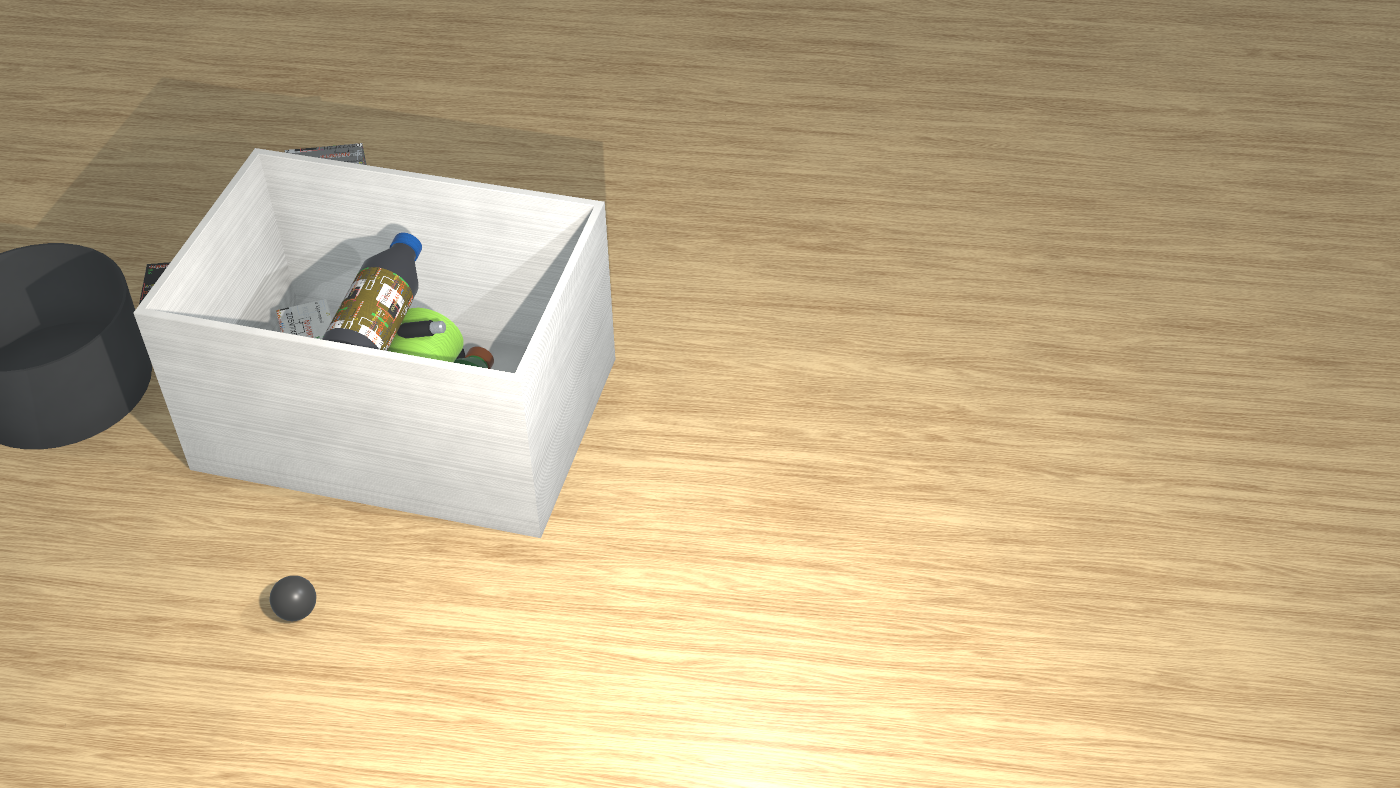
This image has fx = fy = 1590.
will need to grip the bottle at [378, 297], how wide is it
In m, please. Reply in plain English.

The bottle at [378, 297]: about 0.06 metres.

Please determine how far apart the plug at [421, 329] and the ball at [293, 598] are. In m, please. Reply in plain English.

The distance is about 0.29 metres.

